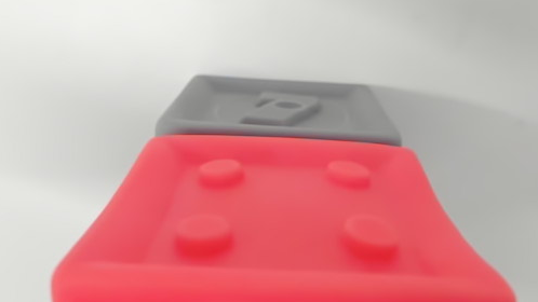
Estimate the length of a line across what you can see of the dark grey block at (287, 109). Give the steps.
Real span ≈ 5.7 cm
Edges: (172, 104), (384, 114)
Apparent span = √((384 − 172)² + (114 − 104)²) = 212 px
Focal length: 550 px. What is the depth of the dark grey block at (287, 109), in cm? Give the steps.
Depth = focal length × real span / apparent span = 550 × 5.7 / 212 = 14.8 cm
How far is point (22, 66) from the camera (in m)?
0.170
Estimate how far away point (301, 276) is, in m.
0.069
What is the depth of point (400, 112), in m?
0.172
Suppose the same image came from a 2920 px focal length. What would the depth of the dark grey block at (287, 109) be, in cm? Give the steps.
Depth = focal length × real span / apparent span = 2920 × 5.7 / 212 = 78.5 cm
